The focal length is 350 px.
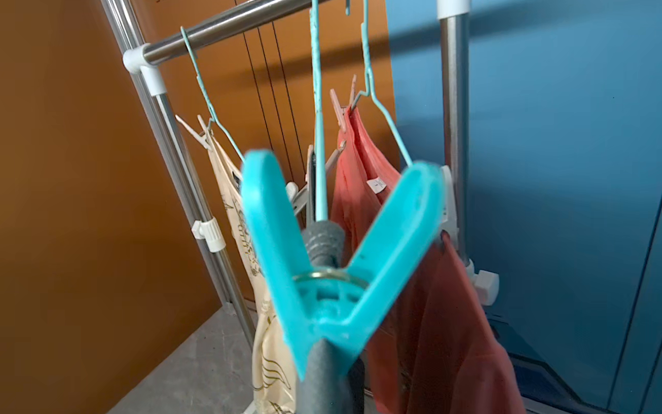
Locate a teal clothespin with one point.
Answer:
(335, 308)

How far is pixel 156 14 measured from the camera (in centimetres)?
75.1

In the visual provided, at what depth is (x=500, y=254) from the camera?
56.6 centimetres

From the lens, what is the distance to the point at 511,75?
46.2 centimetres

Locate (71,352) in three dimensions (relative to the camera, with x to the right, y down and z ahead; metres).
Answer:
(-0.587, 0.307, 0.736)

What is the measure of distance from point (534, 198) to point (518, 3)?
23.4 cm

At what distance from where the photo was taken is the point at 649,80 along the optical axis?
1.307 ft

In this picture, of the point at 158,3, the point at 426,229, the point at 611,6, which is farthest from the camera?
the point at 158,3

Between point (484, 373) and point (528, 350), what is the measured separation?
52.0 cm

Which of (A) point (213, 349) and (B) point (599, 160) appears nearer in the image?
(B) point (599, 160)

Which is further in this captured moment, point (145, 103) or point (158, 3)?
point (145, 103)

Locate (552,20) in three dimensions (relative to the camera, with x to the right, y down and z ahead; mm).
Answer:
(252, -196, 421)

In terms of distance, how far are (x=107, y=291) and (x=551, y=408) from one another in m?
0.956

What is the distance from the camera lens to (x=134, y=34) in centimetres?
79.6

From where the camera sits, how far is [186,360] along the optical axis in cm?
86.7

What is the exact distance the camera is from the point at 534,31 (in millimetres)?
433

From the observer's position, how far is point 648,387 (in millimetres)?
530

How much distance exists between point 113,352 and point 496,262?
0.881m
